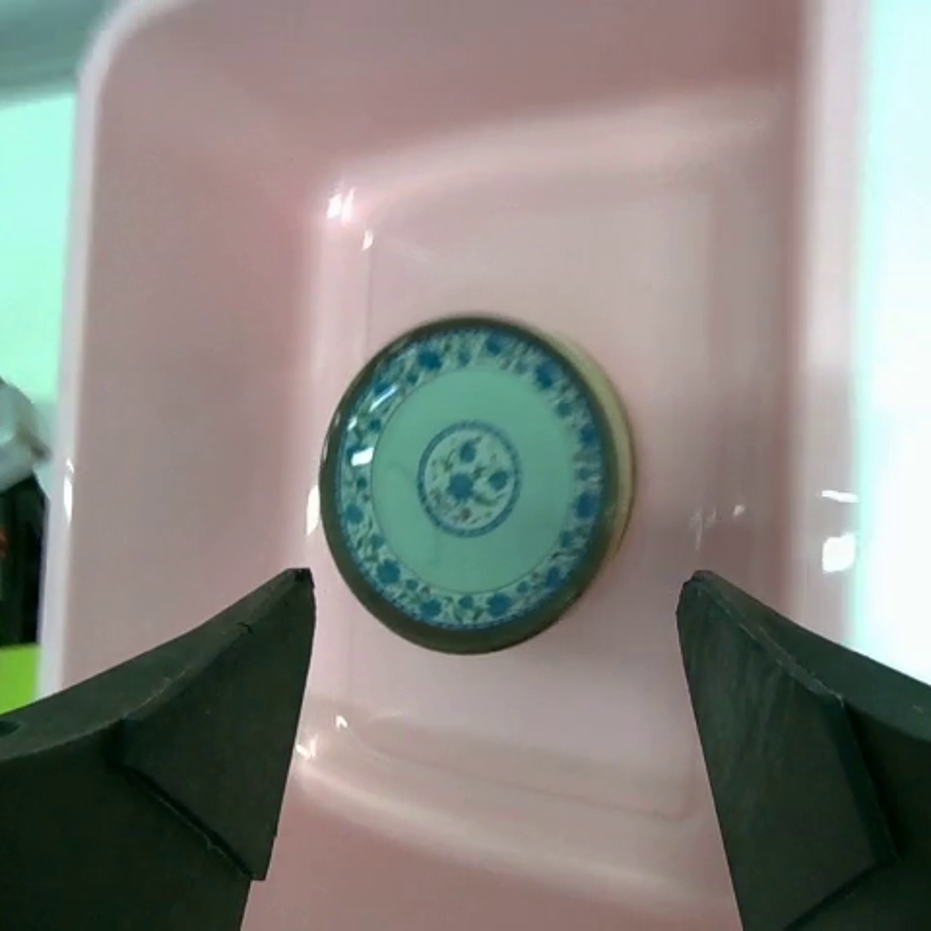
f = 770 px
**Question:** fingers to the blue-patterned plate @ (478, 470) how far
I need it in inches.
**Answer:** 8.1 inches

